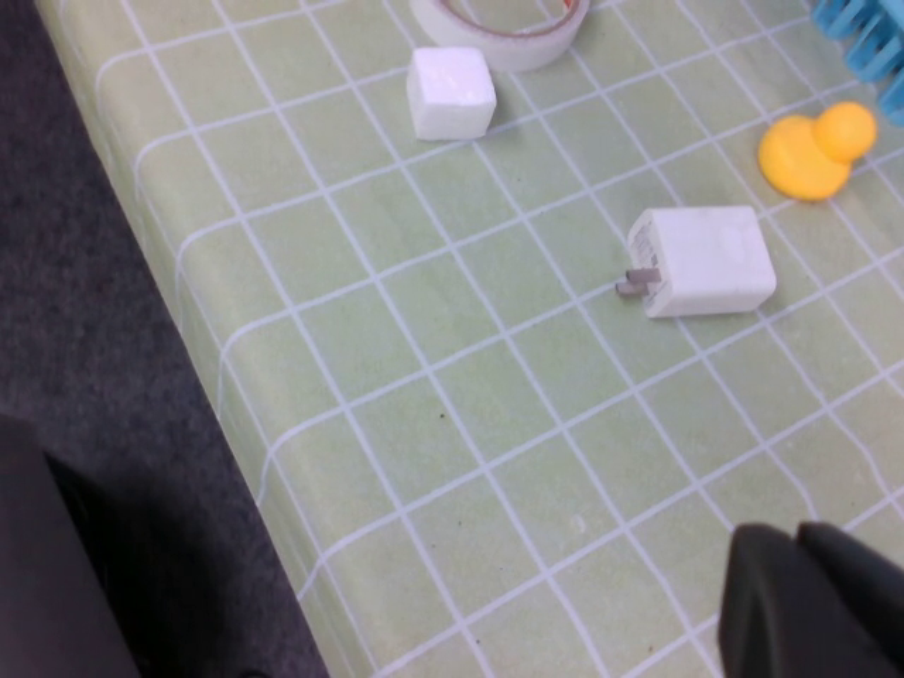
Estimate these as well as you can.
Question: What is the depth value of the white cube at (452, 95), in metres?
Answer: 0.380

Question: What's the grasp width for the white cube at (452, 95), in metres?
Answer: 0.040

